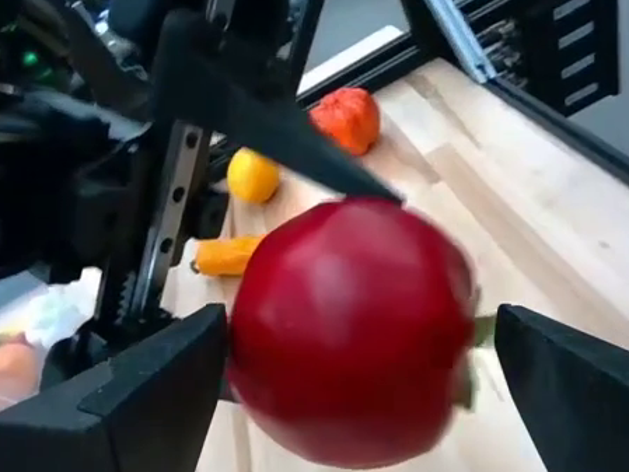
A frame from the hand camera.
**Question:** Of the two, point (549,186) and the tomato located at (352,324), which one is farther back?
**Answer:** point (549,186)

